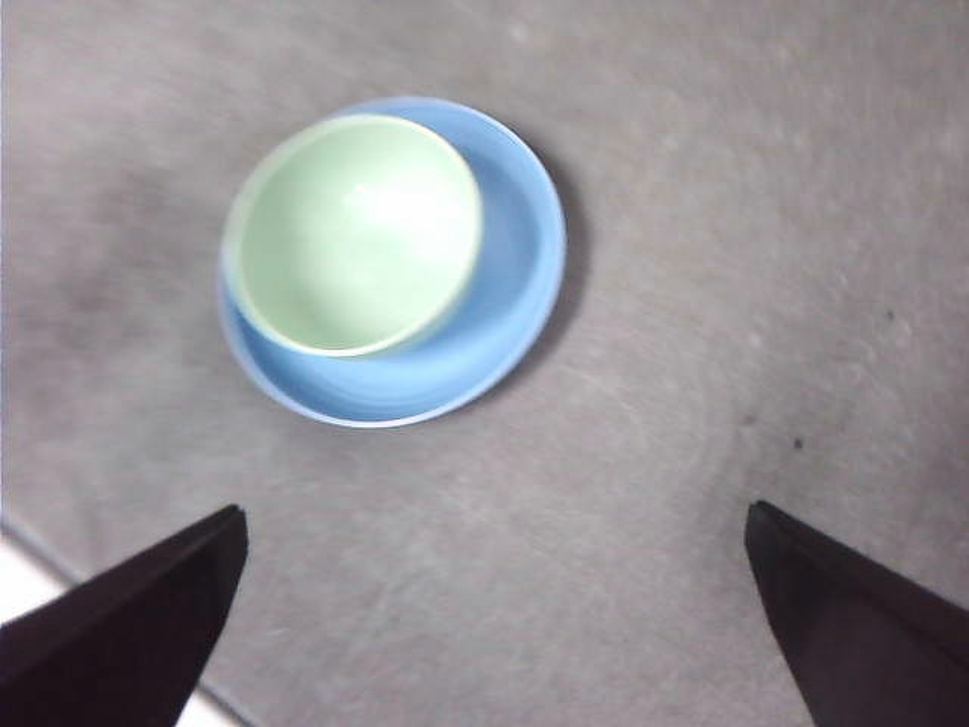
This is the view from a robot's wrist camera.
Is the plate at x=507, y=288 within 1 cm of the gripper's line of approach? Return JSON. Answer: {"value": false}
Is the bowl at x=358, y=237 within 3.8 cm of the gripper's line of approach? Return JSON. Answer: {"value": false}
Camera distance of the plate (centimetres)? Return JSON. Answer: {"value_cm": 37.6}
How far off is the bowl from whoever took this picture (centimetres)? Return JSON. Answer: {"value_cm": 40.3}
